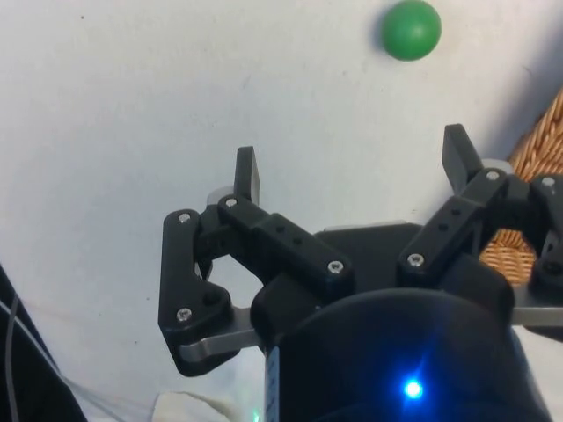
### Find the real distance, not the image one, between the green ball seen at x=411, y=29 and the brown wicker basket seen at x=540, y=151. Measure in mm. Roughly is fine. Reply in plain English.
Roughly 138 mm in a straight line.

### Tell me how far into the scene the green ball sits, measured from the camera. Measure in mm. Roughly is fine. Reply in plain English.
That's 376 mm.

